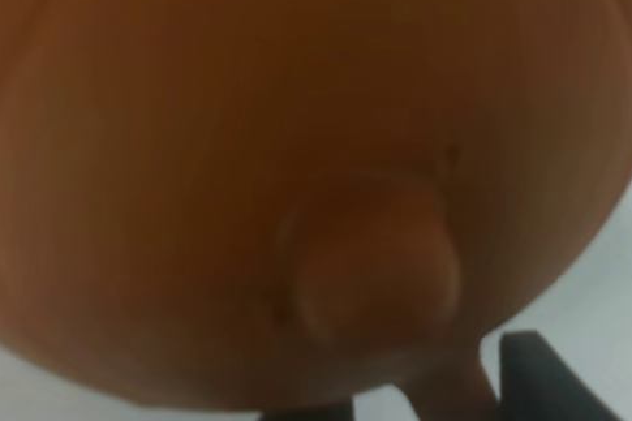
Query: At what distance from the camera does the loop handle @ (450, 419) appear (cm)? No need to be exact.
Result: 11 cm.
